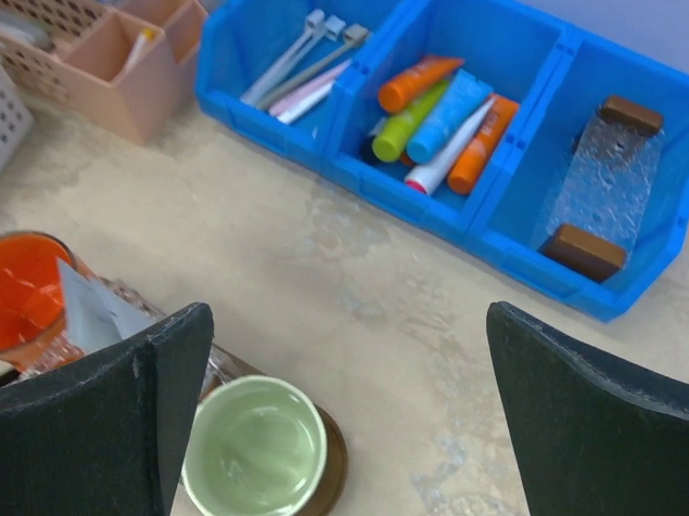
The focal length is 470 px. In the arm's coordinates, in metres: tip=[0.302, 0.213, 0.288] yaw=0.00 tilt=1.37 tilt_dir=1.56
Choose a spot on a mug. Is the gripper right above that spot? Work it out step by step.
Mug: pixel (1, 304)
Where the gripper would land: (335, 425)
Gap right in the image ≈ -0.258 m
Gap up in the image ≈ 0.079 m
Image right, in the arm's axes = (cos(yaw), sin(yaw)) = (cos(0.00), sin(0.00)) = (1.000, 0.000)
Image up, in the arm's axes = (-sin(yaw), cos(yaw)) = (0.000, 1.000)
Move = gap right · image right + gap up · image up = -0.258 · (1.000, 0.000) + 0.079 · (0.000, 1.000) = (-0.258, 0.079) m
Goal = tip + move = (0.302, 0.213) + (-0.258, 0.079) = (0.044, 0.292) m
Distance to move = √((-0.258)² + 0.079²) = 0.270 m
Lined up (within 0.02 m)? 0.270 ≥ 0.02, so no
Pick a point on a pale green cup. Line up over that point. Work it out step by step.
Pale green cup: pixel (254, 464)
Where the gripper would land: (335, 425)
Gap right in the image ≈ -0.059 m
Gap up in the image ≈ -0.031 m
Image right, in the arm's axes = (cos(yaw), sin(yaw)) = (cos(0.00), sin(0.00)) = (1.000, 0.000)
Image up, in the arm's axes = (-sin(yaw), cos(yaw)) = (0.000, 1.000)
Move = gap right · image right + gap up · image up = -0.059 · (1.000, 0.000) + (-0.031) · (0.000, 1.000) = (-0.059, -0.031) m
Goal = tip + move = (0.302, 0.213) + (-0.059, -0.031) = (0.243, 0.182) m
Distance to move = √((-0.059)² + (-0.031)²) = 0.067 m
Lined up before moving (within 0.02 m)? 0.067 ≥ 0.02, so no
